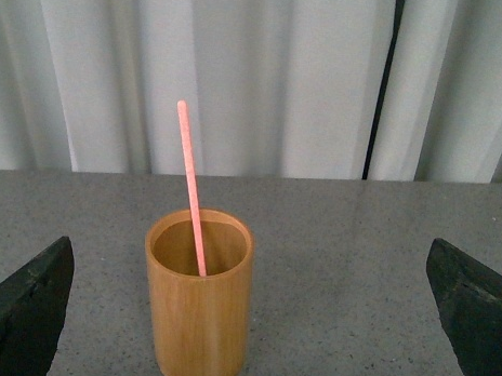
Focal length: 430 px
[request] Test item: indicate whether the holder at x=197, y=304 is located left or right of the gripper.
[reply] Left.
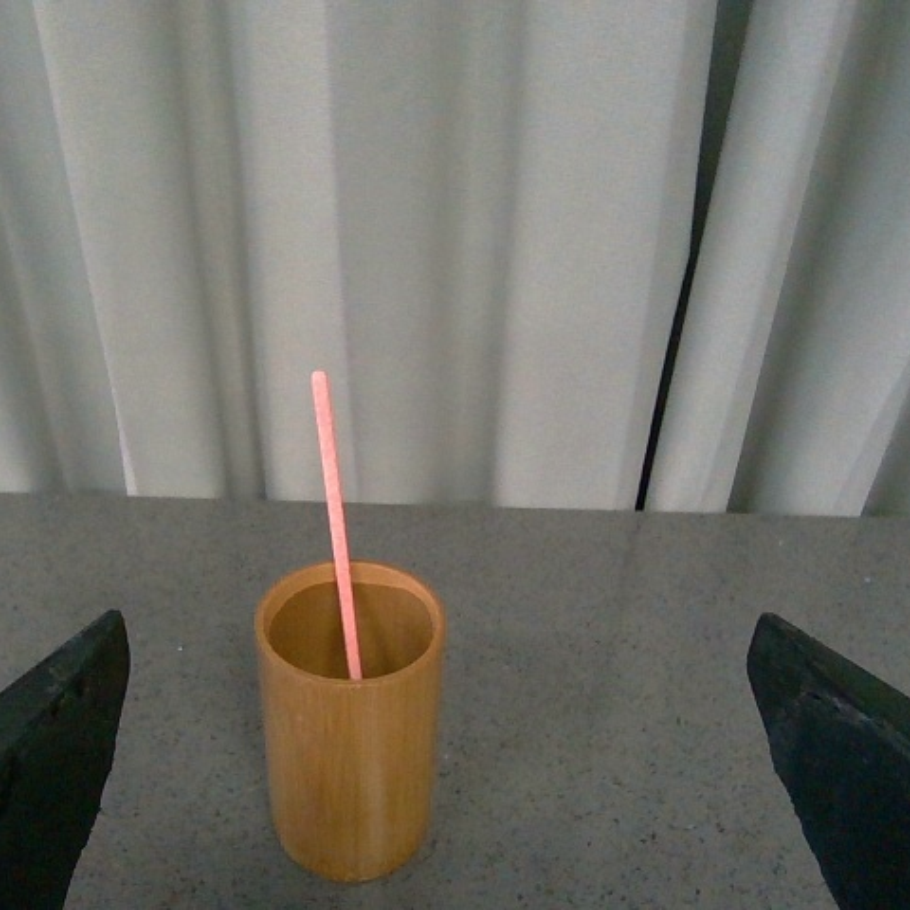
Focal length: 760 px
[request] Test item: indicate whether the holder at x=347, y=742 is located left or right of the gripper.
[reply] Left.
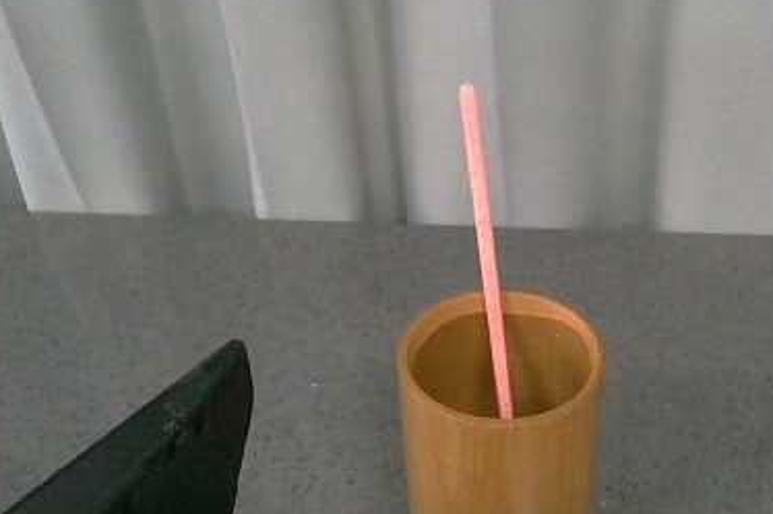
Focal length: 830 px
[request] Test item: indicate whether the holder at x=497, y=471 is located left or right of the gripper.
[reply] Left.
